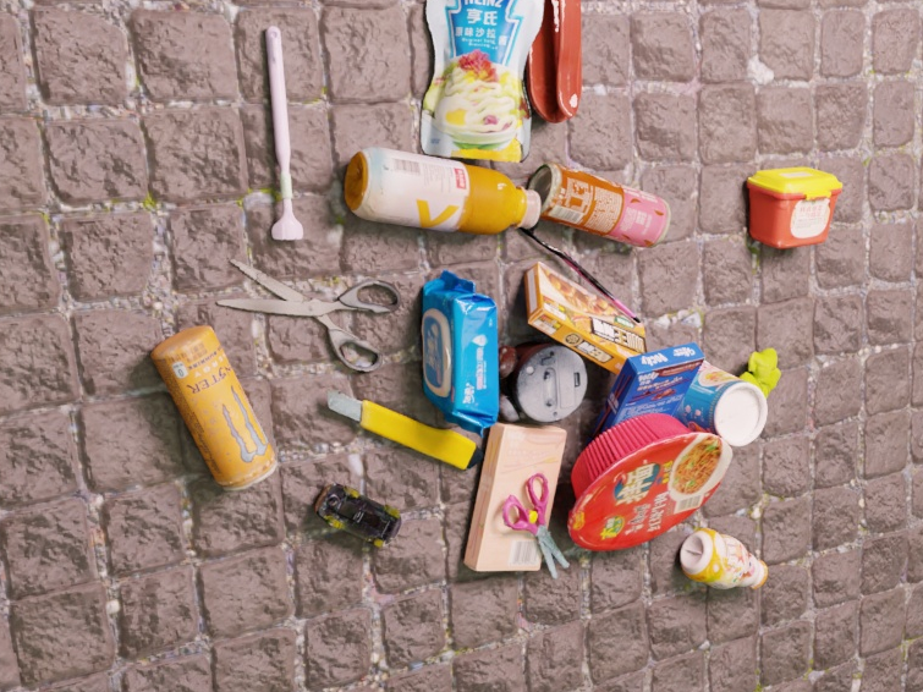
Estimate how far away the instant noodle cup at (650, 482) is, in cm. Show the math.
Edges: (569, 534), (729, 445)
Physical span across the line of sight ~ 19.7 cm
Apparent span = sqrt((729 - 569)**2 + (534 - 445)**2) = 183 px
Focal length ~ 1120 px
Distance = focal length * physical span / apparent span = 1120 * 19.7 / 183 = 120.6 cm
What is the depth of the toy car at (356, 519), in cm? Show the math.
Edges: (317, 496), (396, 534)
Physical span across the line of sight ~ 8.7 cm
Apparent span = sqrt((396 - 317)**2 + (534 - 496)**2) = 88 px
Distance = focal length * physical span / apparent span = 1120 * 8.7 / 88 = 110.7 cm
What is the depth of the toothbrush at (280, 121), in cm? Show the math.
Edges: (280, 29), (285, 242)
Physical span across the line of sight ~ 19.3 cm
Apparent span = sqrt((285 - 280)**2 + (242 - 29)**2) = 213 px
Distance = focal length * physical span / apparent span = 1120 * 19.3 / 213 = 101.5 cm
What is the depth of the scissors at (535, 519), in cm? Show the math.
Edges: (527, 478), (554, 578)
Physical span across the line of sight ~ 11.0 cm
Apparent span = sqrt((554 - 527)**2 + (578 - 478)**2) = 104 px
Distance = focal length * physical span / apparent span = 1120 * 11.0 / 104 = 118.5 cm
